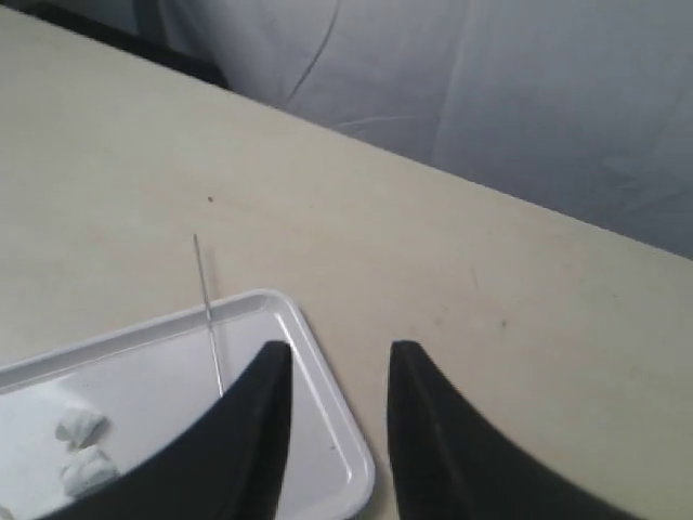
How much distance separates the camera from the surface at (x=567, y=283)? approximately 51.0 centimeters
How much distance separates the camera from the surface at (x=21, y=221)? approximately 51.4 centimeters
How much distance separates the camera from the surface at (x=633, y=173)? approximately 62.9 centimeters
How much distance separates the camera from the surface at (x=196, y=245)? approximately 50.9 centimeters
